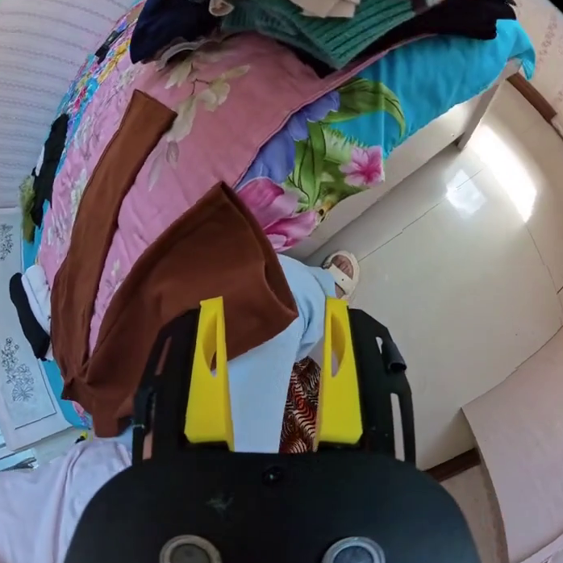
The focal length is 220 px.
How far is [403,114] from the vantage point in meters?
0.189

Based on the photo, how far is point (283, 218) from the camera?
265 millimetres

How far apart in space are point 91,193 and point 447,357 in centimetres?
102.3

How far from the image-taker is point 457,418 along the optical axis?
0.538 m

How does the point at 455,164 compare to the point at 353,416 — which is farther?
the point at 455,164

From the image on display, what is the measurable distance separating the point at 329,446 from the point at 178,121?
36.3cm

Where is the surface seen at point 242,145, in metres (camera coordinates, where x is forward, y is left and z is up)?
(0.209, 0.040, 0.142)

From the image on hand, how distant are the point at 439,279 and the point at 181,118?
2.316 ft

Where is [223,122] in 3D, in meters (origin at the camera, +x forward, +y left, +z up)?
(0.213, 0.063, 0.179)

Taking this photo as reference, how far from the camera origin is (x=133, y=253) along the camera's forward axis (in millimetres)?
286

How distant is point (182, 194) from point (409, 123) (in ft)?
0.920

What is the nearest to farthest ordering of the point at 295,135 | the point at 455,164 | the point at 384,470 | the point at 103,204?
the point at 384,470 < the point at 295,135 < the point at 103,204 < the point at 455,164

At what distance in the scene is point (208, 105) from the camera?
8.65 inches

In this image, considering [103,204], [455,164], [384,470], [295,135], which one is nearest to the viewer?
[384,470]

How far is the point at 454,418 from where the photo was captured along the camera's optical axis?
543mm

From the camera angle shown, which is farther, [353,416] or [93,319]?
[93,319]

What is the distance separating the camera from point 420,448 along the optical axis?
23.06 inches

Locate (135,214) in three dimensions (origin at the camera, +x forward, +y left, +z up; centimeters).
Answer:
(27.6, 20.9, 9.9)

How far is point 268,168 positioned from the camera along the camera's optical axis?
216 mm

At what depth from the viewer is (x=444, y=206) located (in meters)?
0.543

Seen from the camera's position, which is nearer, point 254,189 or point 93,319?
point 254,189

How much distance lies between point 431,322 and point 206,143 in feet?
2.274

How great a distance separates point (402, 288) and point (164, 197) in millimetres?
626
